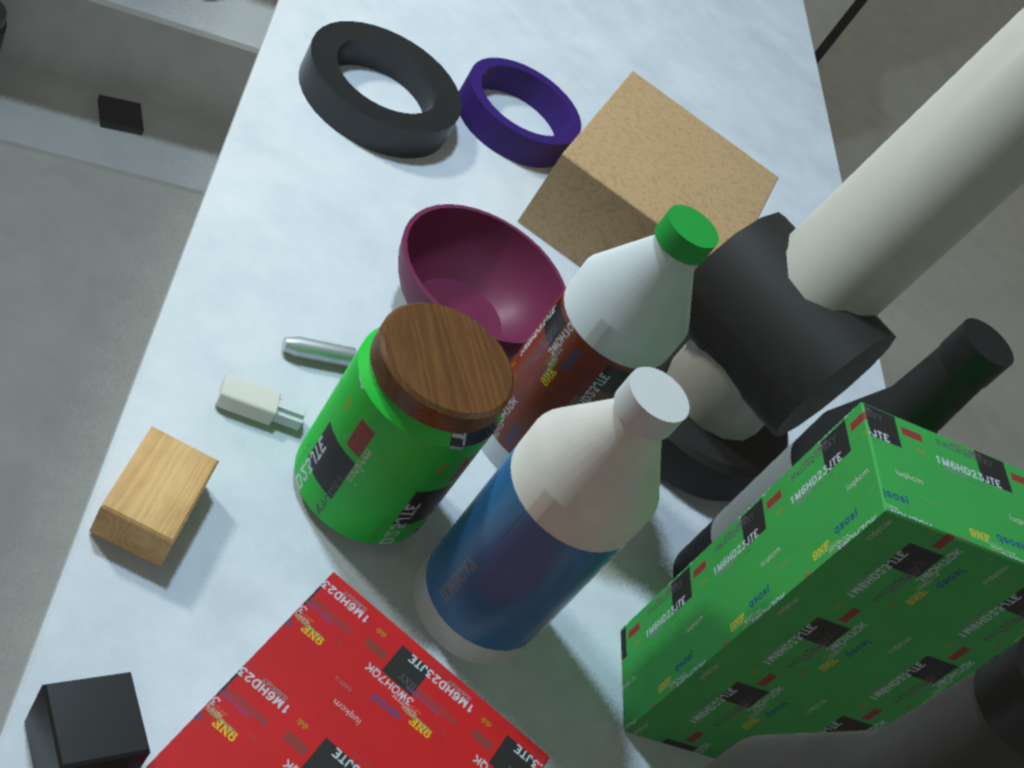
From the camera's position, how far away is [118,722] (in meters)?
0.498

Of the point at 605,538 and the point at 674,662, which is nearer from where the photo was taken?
the point at 605,538

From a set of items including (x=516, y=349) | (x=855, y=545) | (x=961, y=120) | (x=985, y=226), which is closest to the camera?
(x=855, y=545)

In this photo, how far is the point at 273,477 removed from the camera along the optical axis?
65.4cm

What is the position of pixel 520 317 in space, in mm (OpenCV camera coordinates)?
(5, -42, 810)

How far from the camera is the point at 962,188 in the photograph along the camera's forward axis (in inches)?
27.19

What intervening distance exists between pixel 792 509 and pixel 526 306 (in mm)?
277

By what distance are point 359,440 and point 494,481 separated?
0.067m

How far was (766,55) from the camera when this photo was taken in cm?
128.2

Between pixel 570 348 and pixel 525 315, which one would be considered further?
pixel 525 315

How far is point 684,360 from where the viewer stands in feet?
2.605

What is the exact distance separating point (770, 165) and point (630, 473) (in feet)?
2.133

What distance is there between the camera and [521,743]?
599 millimetres

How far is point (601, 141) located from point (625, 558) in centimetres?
30.9

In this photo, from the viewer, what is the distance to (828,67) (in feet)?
10.829

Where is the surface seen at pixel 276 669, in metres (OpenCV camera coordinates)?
(-0.103, 0.125, 0.562)

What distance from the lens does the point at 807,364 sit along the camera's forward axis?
72.0 centimetres
